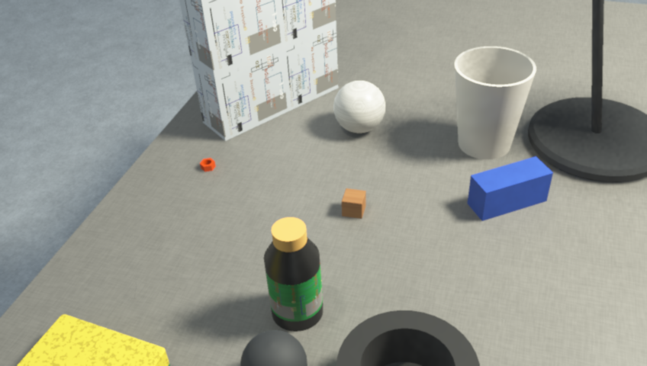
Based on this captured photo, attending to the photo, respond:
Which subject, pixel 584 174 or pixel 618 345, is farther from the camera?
pixel 584 174

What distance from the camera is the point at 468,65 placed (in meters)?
0.800

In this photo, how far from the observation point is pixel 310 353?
0.603 metres

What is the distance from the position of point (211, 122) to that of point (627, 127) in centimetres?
52.4

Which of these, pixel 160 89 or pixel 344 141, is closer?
pixel 344 141

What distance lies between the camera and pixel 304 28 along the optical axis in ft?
2.804

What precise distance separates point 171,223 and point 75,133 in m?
1.419

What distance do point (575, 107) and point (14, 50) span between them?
221.4cm

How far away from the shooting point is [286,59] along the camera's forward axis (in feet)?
2.825

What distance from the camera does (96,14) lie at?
2.669 metres

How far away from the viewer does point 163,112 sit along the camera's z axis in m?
2.093

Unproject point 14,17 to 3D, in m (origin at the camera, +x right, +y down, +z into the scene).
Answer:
(-1.250, -0.672, 2.686)

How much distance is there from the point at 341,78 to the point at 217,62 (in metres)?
0.234

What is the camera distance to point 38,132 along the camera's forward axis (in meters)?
2.038

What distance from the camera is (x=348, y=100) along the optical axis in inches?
32.34

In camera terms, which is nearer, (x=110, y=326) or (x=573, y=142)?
(x=110, y=326)

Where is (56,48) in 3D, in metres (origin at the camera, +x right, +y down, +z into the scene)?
(-0.992, -0.500, 2.461)

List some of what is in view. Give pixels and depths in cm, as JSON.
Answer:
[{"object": "cup", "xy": [490, 104], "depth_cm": 74.7}, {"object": "nut", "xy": [207, 165], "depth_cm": 81.2}]
